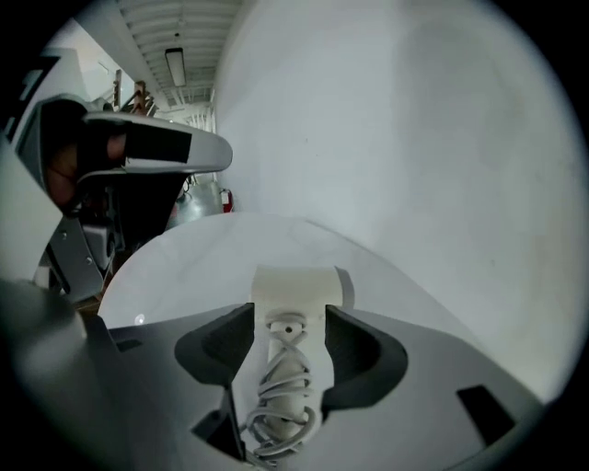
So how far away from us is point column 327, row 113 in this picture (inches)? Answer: 10.5 inches
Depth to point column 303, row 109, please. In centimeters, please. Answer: 32.3 centimeters
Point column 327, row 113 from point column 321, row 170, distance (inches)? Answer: 5.7 inches
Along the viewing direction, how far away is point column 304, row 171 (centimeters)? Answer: 40.5 centimeters
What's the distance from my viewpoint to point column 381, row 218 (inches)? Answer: 9.6 inches
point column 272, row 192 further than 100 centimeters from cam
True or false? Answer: false
